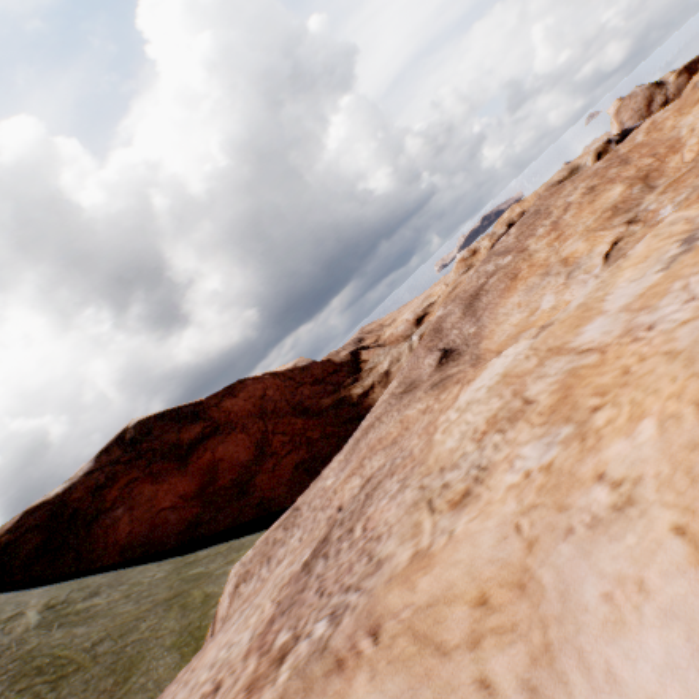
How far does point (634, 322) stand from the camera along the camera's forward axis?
21.1ft

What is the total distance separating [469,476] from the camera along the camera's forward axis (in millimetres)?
6694

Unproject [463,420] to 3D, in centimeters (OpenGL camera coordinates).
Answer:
(190, -115, -831)

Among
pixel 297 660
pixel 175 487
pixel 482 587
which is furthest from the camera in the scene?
pixel 175 487

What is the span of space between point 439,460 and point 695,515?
4.60m

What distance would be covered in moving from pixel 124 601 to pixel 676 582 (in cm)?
1771

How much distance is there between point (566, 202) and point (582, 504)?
2006 cm

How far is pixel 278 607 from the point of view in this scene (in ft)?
24.5

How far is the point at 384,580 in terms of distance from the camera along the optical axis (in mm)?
5920

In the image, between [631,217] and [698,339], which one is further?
[631,217]

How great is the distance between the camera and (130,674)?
12.6m

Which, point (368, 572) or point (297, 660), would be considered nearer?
point (297, 660)

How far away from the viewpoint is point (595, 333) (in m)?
7.13

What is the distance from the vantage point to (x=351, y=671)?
4.96 meters

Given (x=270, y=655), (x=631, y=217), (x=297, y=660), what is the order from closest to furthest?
1. (x=297, y=660)
2. (x=270, y=655)
3. (x=631, y=217)

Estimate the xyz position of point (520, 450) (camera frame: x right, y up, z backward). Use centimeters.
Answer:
(211, -123, -617)

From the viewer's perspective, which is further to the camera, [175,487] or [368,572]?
[175,487]

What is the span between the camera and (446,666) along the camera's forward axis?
425cm

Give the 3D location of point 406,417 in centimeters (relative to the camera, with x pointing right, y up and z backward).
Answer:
(136, -154, -1185)

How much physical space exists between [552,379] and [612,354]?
1.00 meters

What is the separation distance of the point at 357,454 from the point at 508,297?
770 centimetres

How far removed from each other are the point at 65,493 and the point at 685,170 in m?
28.7

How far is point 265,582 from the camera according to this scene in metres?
9.74
